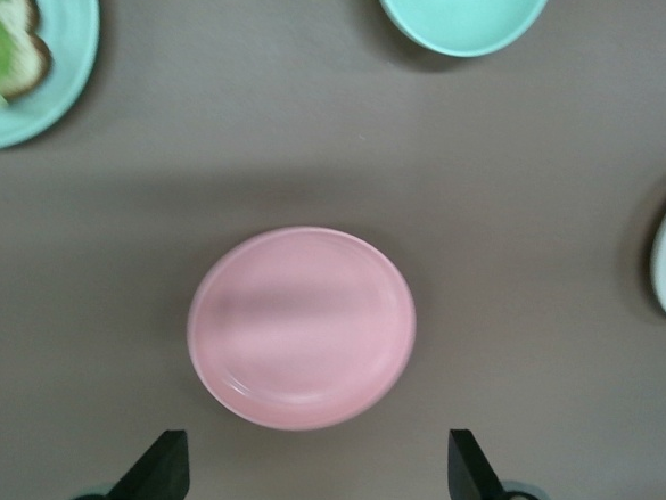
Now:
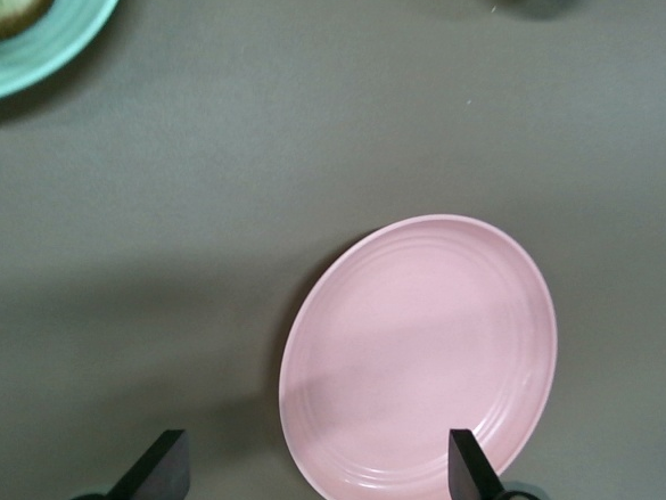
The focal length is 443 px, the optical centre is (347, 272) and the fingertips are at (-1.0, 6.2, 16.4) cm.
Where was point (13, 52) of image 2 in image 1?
[27, 106]
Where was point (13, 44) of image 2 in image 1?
[26, 100]
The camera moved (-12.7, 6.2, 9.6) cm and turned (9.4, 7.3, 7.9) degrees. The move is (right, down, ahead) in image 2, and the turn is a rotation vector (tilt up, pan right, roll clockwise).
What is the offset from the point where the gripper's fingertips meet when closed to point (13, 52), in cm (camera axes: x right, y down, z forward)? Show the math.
In image 1: (27, 106)
Lens distortion: small
Corrected for the turn = (27, 106) rotated by (-9.4, -7.3, -7.9) degrees = (-69, 223)
Disparity in y = 223 - 52 = 171 px
Pixels from centre = 223 - 272 = -49 px
Depth = (focal length × move down - pixels from centre × move ahead) / disparity = (443 × 6.2 - (-49) × 9.6) / 171 = (2746.6 - (-470.4)) / 171 = 3217 / 171 = 18.8 cm
Right of the camera = (x - centre x) × depth / focal length = (13 - 347) × 18.8 / 443 = -14.2 cm
Down from the camera = (y - centre y) × depth / focal length = (52 - 272) × 18.8 / 443 = -9.3 cm
Offset = (right, down, depth) - fingertips = (-14.2, -9.3, 18.8) - (-1.0, 6.2, 16.4) = (-13.2, -15.5, 2.4) cm
Would the fingertips close on that exact spot? no
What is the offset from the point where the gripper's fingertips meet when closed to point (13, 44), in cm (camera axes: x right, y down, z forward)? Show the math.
In image 1: (26, 100)
Lens distortion: small
Corrected for the turn = (26, 100) rotated by (-9.4, -7.3, -7.9) degrees = (-70, 217)
Disparity in y = 217 - 44 = 173 px
Pixels from centre = 217 - 272 = -55 px
Depth = (focal length × move down - pixels from centre × move ahead) / disparity = (443 × 6.2 - (-55) × 9.6) / 173 = (2746.6 - (-528)) / 173 = 3274.6 / 173 = 18.9 cm
Right of the camera ≈ -14.4 cm
Down from the camera ≈ -9.8 cm
Offset = (right, down, depth) - fingertips = (-14.4, -9.8, 18.9) - (-1.0, 6.2, 16.4) = (-13.4, -16.0, 2.5) cm
Would the fingertips close on that exact spot? no
